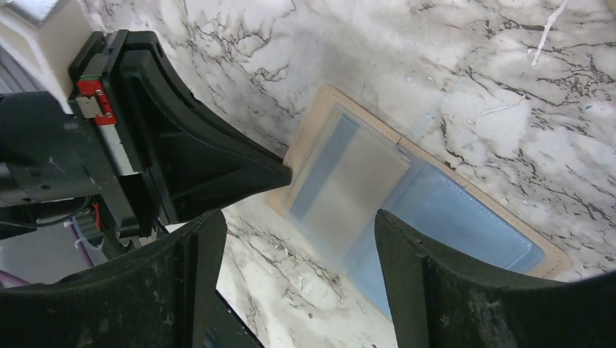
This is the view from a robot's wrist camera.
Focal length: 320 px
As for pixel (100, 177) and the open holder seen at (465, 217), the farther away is the open holder seen at (465, 217).
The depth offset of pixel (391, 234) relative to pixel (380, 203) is -8 cm.
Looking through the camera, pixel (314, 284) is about 24 cm away.
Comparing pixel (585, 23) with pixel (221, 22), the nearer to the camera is pixel (585, 23).
